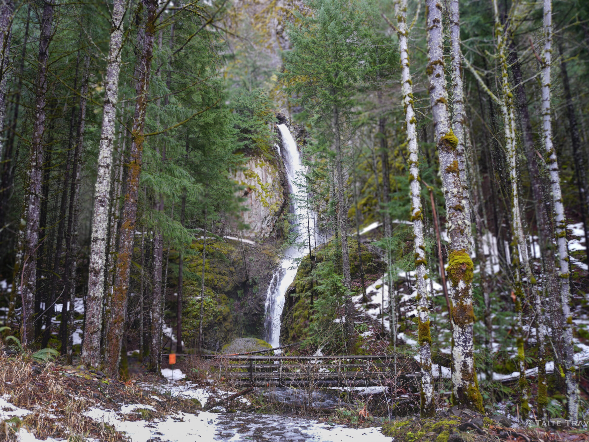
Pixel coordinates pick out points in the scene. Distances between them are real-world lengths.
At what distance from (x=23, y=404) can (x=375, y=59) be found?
14171mm

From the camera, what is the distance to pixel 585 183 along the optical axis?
15128 mm

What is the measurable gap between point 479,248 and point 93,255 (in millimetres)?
10829

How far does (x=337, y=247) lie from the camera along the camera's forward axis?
15.1 metres

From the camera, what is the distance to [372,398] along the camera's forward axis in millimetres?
8396

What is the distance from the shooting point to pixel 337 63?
12053 millimetres

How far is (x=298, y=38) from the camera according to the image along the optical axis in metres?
12.6

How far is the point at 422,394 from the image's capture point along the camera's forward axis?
5.26 m

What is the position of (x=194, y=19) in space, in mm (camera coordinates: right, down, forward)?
(-3408, -6874, 10129)

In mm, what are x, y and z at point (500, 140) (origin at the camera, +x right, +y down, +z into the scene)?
(5842, -2286, 8534)

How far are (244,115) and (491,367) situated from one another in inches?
764

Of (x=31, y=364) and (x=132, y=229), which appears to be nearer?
(x=31, y=364)

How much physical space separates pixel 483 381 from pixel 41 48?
14753mm

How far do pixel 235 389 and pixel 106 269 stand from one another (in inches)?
227

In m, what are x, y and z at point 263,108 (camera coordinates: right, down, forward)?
(-2.26, -8.25, 21.89)

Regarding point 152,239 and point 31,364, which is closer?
point 31,364

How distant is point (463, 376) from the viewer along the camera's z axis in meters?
4.47

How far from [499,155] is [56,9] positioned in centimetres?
1209

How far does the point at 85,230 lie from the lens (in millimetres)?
25201

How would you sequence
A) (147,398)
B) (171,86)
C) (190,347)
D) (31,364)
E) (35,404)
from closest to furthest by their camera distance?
(35,404) → (31,364) → (147,398) → (171,86) → (190,347)

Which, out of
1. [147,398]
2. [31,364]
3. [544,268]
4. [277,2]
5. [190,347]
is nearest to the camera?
[31,364]

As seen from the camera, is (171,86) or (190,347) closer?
(171,86)

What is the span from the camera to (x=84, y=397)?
411 centimetres
